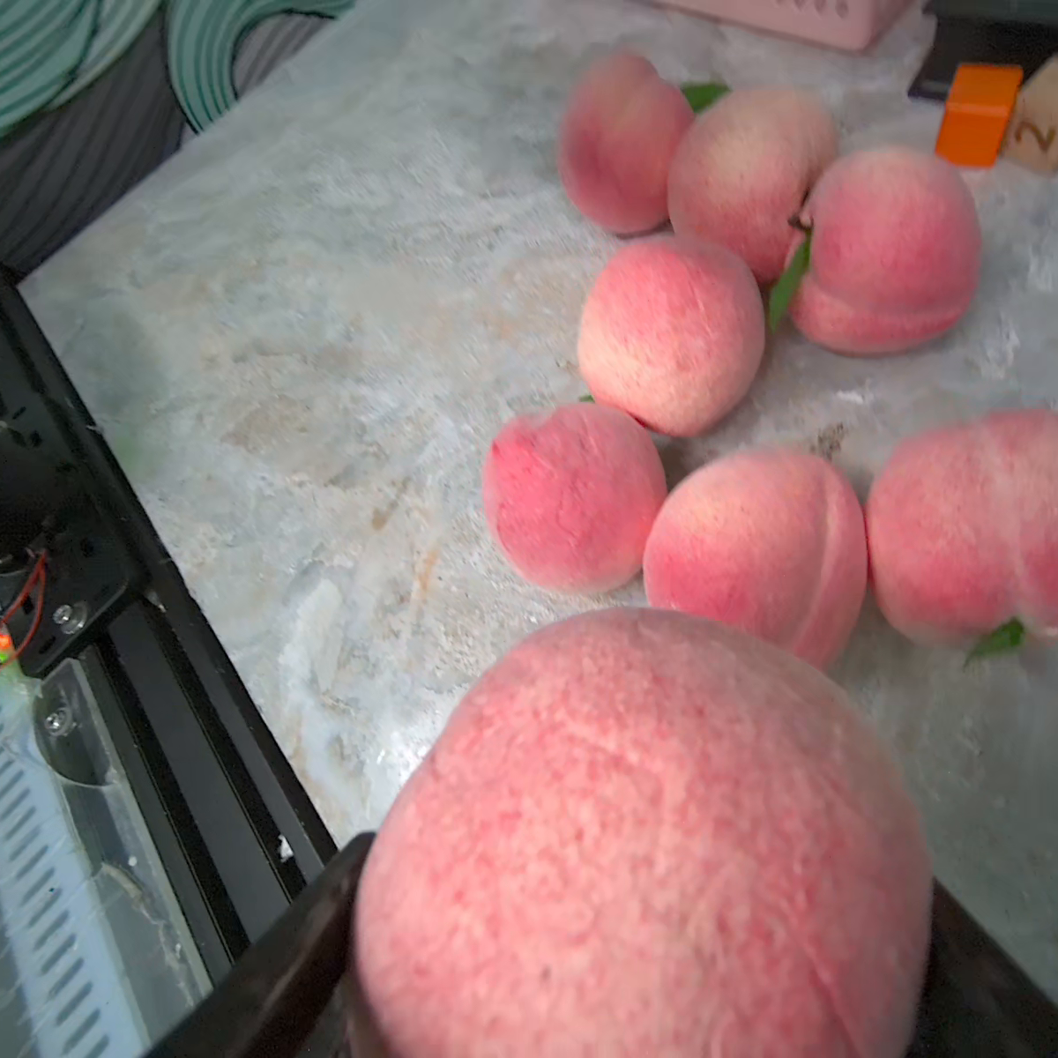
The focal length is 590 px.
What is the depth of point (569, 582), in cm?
21.9
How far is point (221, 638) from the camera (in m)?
0.30
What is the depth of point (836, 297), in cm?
24.0
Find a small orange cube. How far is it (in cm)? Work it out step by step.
Location: (986, 85)
Edge pixels: (946, 103), (1008, 121)
Apparent size = sqrt((1008 - 946)^2 + (121 - 103)^2) = 65 px
Actual size: about 2.9 cm
Distance = focal length * actual size / apparent size = 590 * 2.9 / 65 = 26.3 cm
